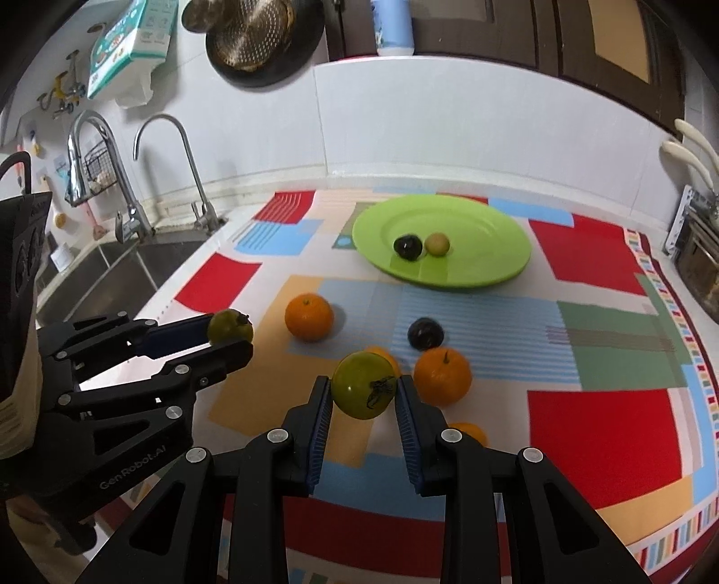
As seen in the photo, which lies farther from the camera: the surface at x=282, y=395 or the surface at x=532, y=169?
The surface at x=532, y=169.

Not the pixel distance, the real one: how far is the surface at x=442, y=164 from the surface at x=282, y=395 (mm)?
Approx. 400 mm.

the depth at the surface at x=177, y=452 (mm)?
Approx. 71 mm.

